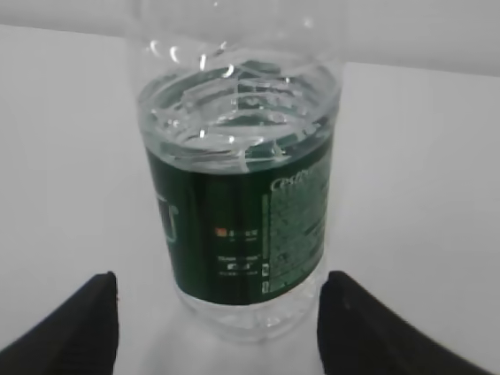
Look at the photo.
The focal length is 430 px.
Q: what's the side-to-side gap from the fingers to the bottle near (239, 203)
(in mm) Digits only. Use signs: + is right.
A: +7
Q: Along the approach direction, how far is the bottle near (239, 203) past the fingertips? (in mm) Digits only.
A: 9
Q: In the gripper's camera frame: up or down to point at the bottle near (239, 203)?
A: up
